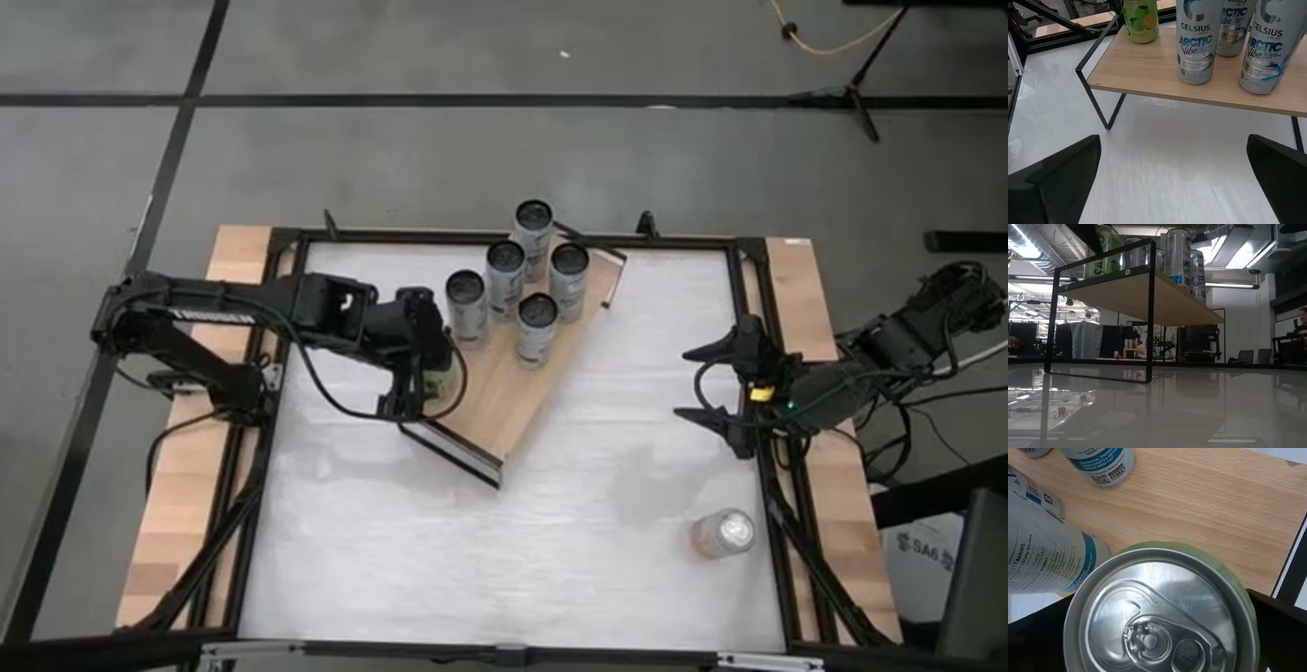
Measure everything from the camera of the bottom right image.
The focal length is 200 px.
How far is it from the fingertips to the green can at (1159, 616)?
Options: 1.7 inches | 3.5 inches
1.7 inches
